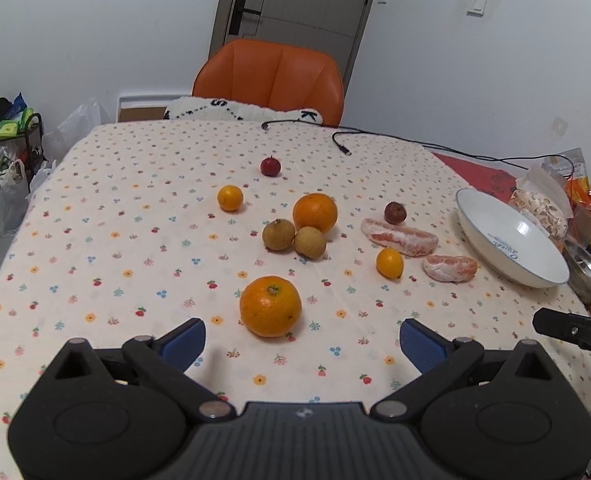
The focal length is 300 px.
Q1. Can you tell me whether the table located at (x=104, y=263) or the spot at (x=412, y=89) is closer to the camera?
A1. The table located at (x=104, y=263).

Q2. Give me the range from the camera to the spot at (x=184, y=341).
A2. About 11.6 cm.

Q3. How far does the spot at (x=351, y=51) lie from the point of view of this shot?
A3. About 161.6 cm.

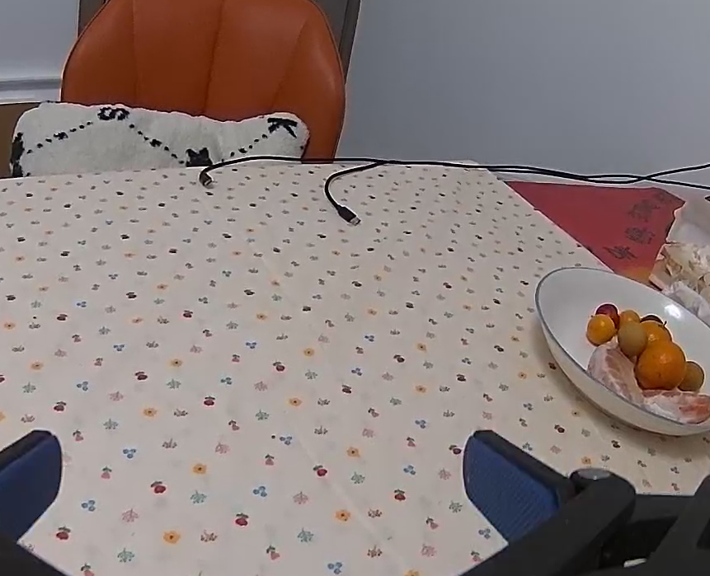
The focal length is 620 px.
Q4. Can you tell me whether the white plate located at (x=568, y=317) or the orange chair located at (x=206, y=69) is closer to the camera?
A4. The white plate.

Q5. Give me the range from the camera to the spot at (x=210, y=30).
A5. About 99.0 cm.

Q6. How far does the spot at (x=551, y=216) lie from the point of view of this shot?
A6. About 75.1 cm.

